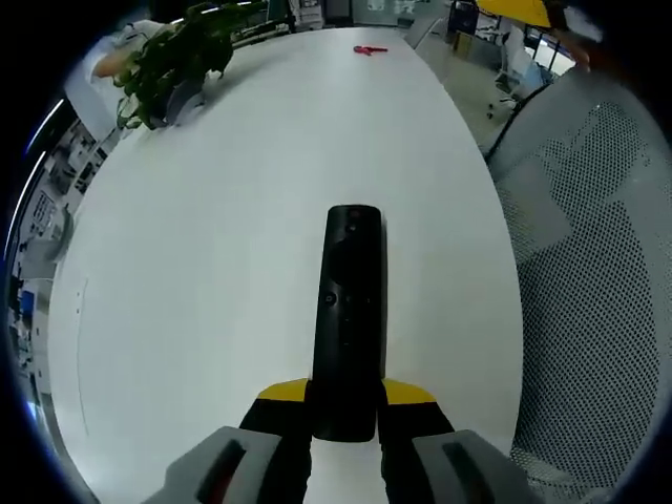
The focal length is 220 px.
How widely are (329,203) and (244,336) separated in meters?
0.118

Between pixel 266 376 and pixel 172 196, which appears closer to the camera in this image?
pixel 266 376

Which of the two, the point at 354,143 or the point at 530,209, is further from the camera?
the point at 354,143

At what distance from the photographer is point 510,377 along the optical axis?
111mm

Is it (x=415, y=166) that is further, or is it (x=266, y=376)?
(x=415, y=166)

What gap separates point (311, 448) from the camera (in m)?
0.106

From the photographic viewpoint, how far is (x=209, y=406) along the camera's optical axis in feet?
0.382

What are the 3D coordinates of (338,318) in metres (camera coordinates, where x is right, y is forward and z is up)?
(-0.005, 0.115, -0.026)

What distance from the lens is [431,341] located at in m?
0.128

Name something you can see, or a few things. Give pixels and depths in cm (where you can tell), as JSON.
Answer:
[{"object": "white table", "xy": [211, 231], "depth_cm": 16.8}, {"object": "plant", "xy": [174, 59]}, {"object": "long black remote control", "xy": [349, 315], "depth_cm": 11.6}]

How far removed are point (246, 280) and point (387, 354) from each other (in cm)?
11.0

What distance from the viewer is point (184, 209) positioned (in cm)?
18.3

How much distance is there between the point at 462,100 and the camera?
1.545 m

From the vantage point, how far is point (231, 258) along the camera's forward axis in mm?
157

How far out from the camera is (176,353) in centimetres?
13.1

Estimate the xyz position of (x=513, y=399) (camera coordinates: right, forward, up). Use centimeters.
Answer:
(11.9, 10.5, -9.3)

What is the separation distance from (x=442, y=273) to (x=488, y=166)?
0.149 meters

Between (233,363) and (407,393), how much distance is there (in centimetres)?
11.5
